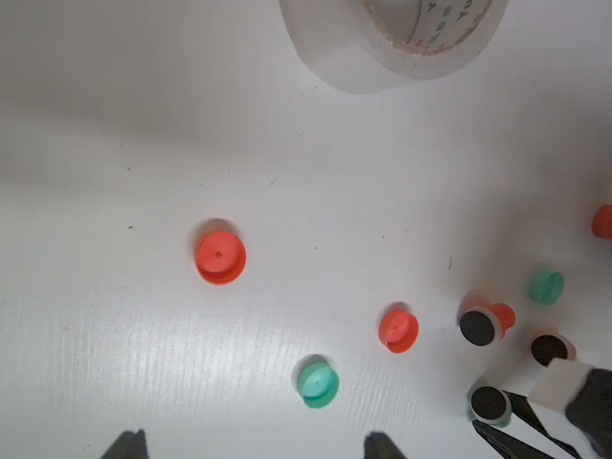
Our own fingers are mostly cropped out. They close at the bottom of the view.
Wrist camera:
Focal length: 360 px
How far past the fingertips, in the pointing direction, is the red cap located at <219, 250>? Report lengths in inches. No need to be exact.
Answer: 4 inches
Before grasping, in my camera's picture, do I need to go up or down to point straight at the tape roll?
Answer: up
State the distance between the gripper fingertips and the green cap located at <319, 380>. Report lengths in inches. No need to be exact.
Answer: 6 inches
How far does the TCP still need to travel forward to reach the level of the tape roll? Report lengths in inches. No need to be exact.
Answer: 4 inches
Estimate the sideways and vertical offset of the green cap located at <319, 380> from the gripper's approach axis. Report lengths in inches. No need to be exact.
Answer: right by 2 inches, down by 3 inches
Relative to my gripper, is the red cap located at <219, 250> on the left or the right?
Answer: left
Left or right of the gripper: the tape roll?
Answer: right
